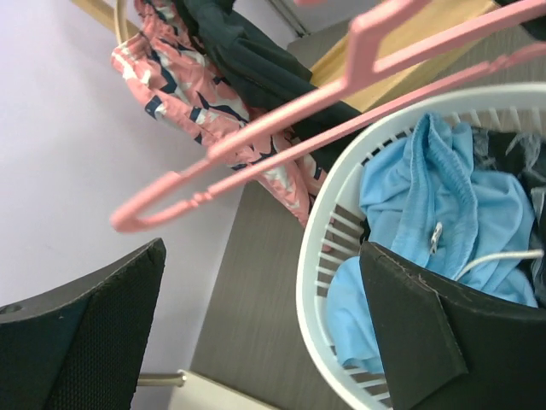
The white slatted basket near x=514, y=107 — left of the gripper or not? Reply YES or NO. NO
Robot, how far forward along the gripper's pointing direction is the dark garment near x=268, y=77 from your fingertips, in cm? The approach-axis offset between the TCP and the dark garment near x=268, y=77 is 35.0 cm.
Along the approach axis, how far is the white slatted basket near x=514, y=107 ahead of the jaws, in cm? The white slatted basket near x=514, y=107 lies ahead of the gripper tips, along the gripper axis, by 26.1 cm.
